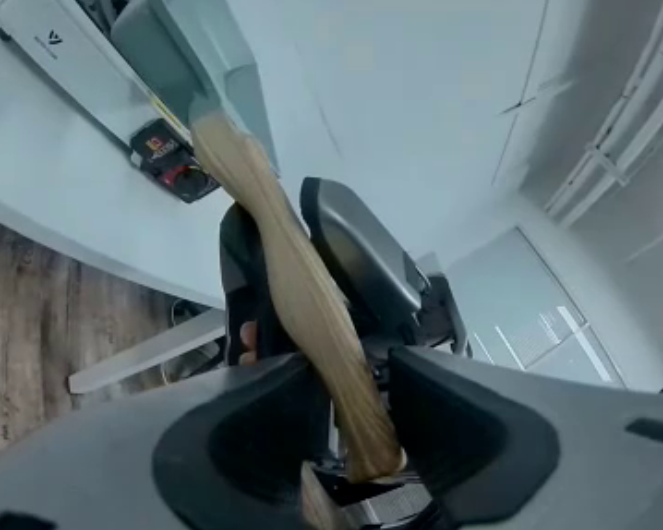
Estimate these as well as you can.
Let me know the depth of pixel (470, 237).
Its depth is about 2.39 metres.

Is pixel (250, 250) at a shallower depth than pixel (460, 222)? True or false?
True

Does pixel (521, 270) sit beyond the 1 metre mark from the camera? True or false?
True

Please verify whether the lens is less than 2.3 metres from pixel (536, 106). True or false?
True

